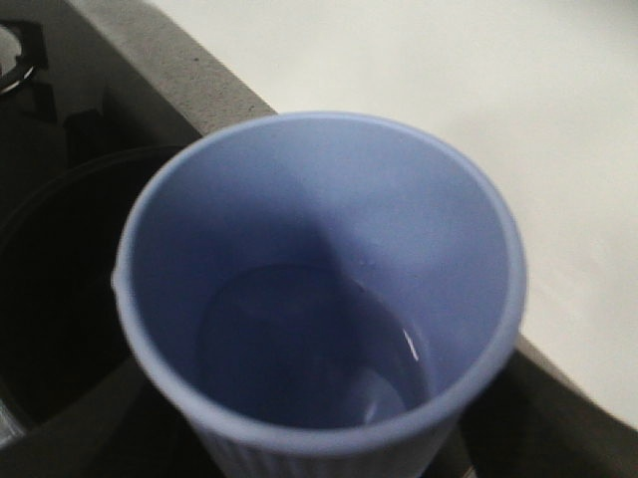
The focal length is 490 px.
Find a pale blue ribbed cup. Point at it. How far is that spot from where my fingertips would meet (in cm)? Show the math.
Where the fingertips would meet: at (325, 361), depth ~ 11.7 cm
Pale blue ribbed cup: at (360, 196), depth ~ 15.1 cm
Forward = object depth - fingertip depth = 15.1 - 11.7 = 3.4 cm
Right of the fingertips ~ 1.1 cm
Down from the fingertips ~ -4.2 cm
Total distance = sqrt(forward**2 + right**2 + down**2) = sqrt(3.4**2 + 1.1**2 + (-4.2)**2) = 5.5 cm
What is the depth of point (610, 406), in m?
0.410
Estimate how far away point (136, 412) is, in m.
0.084
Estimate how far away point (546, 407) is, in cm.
7.8
